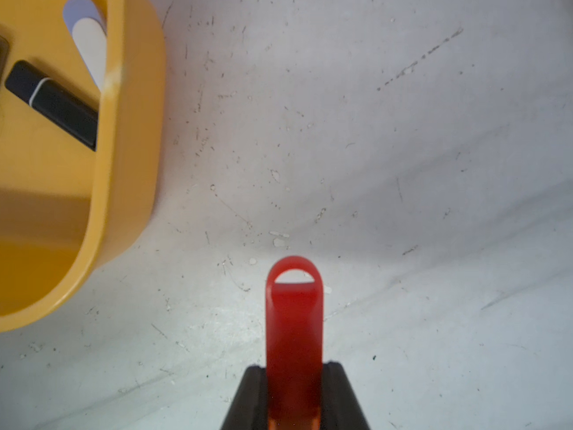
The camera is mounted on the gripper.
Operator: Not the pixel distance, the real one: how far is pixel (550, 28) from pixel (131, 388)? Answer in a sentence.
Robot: The actual distance between pixel (550, 28) and pixel (131, 388) is close to 12.1 in.
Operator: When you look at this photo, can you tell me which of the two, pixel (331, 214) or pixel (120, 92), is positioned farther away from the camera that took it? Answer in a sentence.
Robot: Comparing pixel (331, 214) with pixel (120, 92), the object at greater depth is pixel (331, 214).
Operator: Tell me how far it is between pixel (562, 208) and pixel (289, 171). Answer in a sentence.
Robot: Measured in 3D, the distance from pixel (562, 208) to pixel (289, 171) is 6.2 in.
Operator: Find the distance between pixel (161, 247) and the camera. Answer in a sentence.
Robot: Relative to the camera, pixel (161, 247) sits at a depth of 6.9 in.
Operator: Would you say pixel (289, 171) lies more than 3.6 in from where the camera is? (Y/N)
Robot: Y
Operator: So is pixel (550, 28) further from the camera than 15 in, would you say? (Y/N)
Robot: N
